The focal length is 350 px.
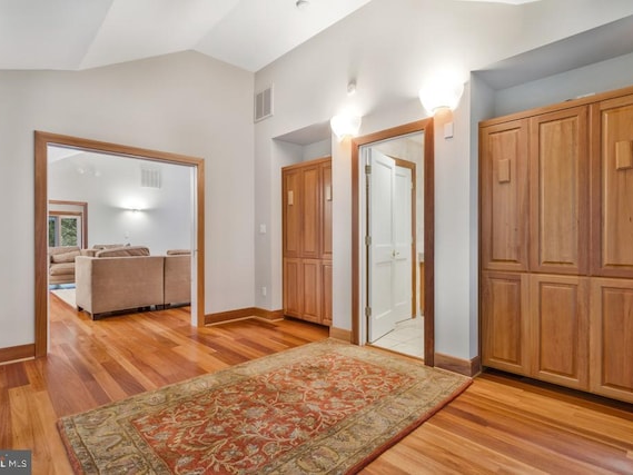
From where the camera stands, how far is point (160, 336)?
12.9ft

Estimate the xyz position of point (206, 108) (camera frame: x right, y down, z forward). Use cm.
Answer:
(-141, -165, 442)

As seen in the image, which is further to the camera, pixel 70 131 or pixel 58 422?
pixel 70 131

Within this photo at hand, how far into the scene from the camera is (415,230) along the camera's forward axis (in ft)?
15.7

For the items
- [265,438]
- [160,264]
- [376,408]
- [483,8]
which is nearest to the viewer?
[265,438]

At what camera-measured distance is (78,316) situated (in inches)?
192

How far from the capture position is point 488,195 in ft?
9.33

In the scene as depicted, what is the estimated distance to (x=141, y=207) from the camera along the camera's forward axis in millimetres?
9862

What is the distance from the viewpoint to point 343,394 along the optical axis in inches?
96.3

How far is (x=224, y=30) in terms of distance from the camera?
387 centimetres

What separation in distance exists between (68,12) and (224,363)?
9.58 feet

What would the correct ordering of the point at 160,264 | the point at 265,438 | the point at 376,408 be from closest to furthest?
the point at 265,438 < the point at 376,408 < the point at 160,264

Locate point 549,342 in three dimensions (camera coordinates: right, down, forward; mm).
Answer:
(1701, 766, 2575)

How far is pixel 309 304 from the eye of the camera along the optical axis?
14.5ft

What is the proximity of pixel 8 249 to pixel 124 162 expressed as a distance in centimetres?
727

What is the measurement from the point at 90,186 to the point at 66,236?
5.32 ft

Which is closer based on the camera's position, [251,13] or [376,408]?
[376,408]

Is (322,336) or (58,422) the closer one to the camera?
(58,422)

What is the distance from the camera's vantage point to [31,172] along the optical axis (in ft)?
10.4

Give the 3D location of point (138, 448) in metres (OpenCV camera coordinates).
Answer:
(-0.93, 1.10, 1.79)

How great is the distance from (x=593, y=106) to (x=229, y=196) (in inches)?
150

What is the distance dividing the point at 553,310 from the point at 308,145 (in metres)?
3.54

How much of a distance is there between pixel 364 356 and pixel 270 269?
1922 millimetres
